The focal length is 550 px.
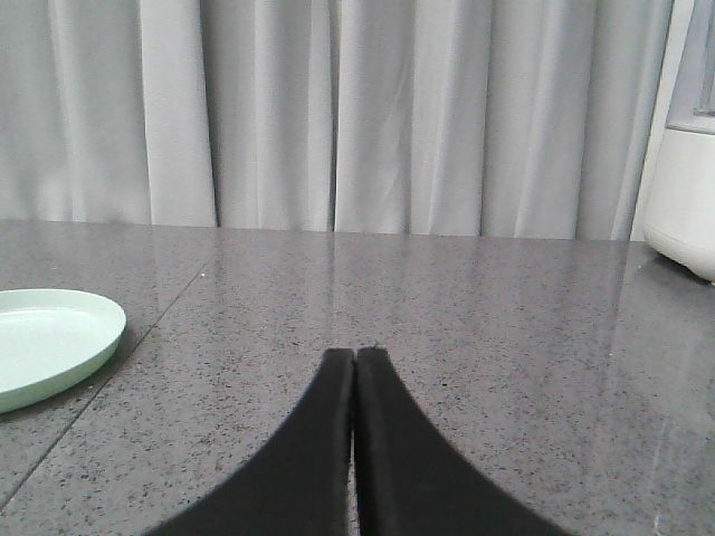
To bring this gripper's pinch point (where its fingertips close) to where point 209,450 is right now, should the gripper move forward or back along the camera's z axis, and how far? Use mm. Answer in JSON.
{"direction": "forward", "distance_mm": 202}

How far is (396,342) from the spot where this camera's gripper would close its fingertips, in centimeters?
35.2

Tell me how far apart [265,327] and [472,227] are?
401mm

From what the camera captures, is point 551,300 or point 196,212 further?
point 196,212

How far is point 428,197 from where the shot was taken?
789mm

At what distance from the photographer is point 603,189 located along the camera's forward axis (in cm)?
78.7

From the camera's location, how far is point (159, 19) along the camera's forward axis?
70.9 centimetres

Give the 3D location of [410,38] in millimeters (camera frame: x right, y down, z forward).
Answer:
(70, -275, 736)

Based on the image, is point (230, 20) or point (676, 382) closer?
point (676, 382)

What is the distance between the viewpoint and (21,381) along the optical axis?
380 millimetres

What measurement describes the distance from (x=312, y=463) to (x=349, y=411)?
1.7 centimetres

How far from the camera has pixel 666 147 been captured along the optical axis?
0.66 m

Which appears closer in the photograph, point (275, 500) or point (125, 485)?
point (275, 500)

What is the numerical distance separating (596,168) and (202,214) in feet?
1.82

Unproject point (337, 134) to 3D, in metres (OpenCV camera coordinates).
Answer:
(-0.027, -0.157, 0.776)

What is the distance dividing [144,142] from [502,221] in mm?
515

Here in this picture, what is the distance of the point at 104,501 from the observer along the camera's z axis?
0.28 metres

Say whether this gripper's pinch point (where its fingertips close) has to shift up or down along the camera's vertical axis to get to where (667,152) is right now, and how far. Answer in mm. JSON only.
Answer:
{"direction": "up", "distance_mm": 140}

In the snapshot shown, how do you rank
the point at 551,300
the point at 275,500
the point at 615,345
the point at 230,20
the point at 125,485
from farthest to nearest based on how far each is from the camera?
the point at 230,20
the point at 551,300
the point at 615,345
the point at 125,485
the point at 275,500

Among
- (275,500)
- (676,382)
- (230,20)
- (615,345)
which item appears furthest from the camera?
(230,20)

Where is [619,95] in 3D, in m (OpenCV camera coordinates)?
(0.352, -0.203, 0.751)

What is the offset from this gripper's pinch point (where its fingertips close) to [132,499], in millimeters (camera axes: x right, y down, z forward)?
(-114, 99, 164)

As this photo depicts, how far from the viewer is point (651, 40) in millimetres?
726

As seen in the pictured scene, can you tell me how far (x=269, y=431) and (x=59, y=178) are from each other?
24.31 inches

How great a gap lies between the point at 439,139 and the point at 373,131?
0.09 metres

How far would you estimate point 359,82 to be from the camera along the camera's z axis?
2.418ft

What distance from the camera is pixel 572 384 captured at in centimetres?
40.7
